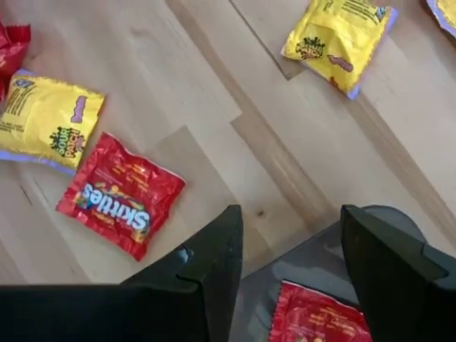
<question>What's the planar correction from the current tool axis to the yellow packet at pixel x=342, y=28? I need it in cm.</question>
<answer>4.2 centimetres right, 7.3 centimetres up</answer>
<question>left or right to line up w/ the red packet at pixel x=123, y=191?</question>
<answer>left</answer>
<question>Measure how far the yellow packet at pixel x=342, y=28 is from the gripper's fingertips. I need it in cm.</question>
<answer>about 17.6 centimetres</answer>
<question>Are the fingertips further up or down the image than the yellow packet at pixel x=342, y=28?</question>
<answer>down</answer>
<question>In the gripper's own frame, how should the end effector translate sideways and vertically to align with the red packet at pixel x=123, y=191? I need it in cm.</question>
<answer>12.6 centimetres left, 4.4 centimetres down</answer>
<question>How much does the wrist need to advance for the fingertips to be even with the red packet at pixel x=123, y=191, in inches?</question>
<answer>about 4.8 inches</answer>
